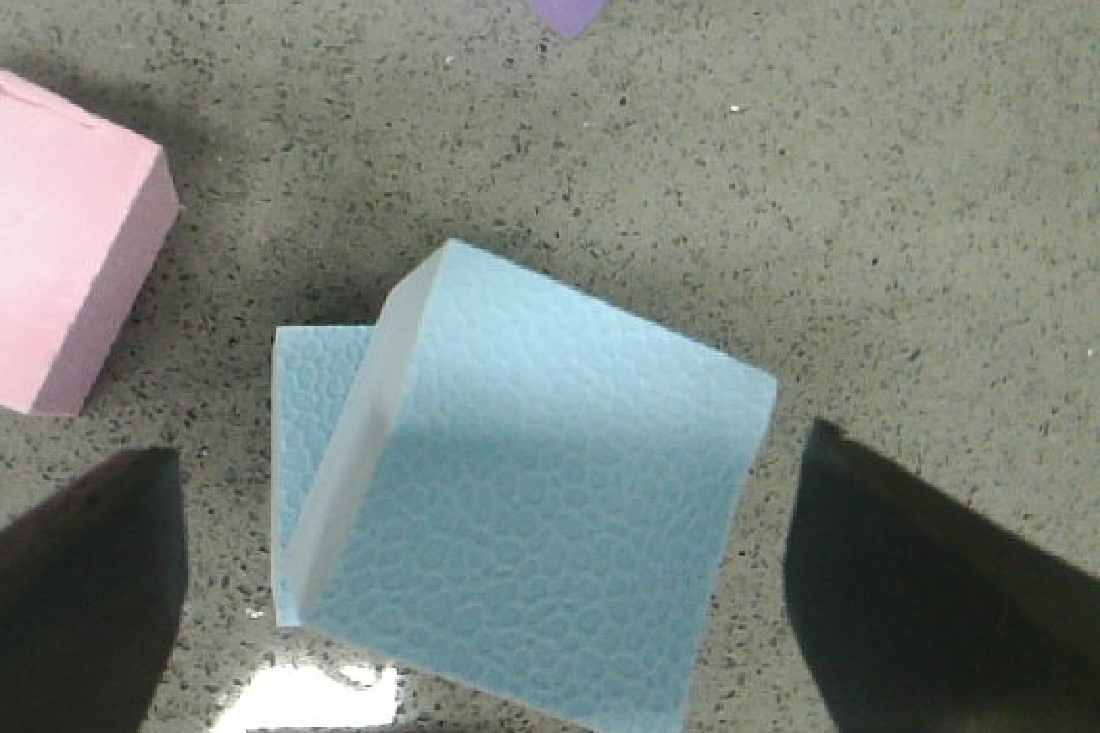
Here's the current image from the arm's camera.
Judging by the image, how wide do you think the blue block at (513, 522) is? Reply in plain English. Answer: It's about 6 centimeters across.
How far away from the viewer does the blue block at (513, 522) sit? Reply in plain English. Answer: The depth is 14 centimeters.
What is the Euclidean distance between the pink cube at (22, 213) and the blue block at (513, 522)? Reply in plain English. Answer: That's roughly 12 centimeters.
